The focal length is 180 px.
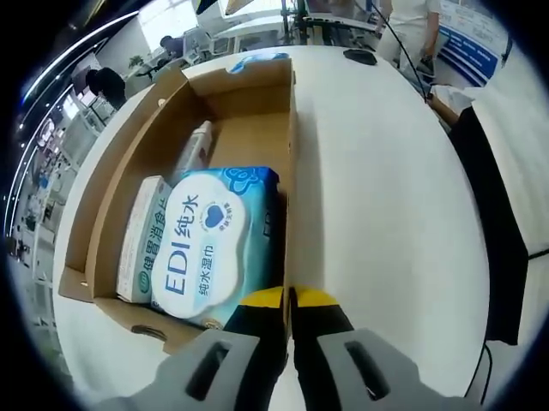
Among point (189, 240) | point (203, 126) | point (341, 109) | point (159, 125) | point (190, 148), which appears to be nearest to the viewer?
point (189, 240)

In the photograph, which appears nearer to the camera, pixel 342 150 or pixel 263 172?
pixel 263 172

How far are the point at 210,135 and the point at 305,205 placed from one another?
16.4 centimetres

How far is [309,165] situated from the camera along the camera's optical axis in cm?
20.5

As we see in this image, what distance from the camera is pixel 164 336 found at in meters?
0.072

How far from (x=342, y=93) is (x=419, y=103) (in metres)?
0.187

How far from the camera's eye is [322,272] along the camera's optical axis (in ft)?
0.508

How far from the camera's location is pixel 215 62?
17.90 inches

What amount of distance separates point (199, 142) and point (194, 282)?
17.3 centimetres

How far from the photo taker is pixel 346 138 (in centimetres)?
22.0

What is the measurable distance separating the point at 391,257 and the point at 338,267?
0.185 ft

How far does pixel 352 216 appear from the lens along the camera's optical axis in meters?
0.175

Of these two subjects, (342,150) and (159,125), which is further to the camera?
(342,150)

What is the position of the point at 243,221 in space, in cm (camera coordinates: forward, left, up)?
(11.6, 2.7, -0.8)

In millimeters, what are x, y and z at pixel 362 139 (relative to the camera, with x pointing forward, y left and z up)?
(217, -105, 94)

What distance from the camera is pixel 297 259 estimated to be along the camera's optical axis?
0.535ft

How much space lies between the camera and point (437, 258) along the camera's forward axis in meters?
0.142
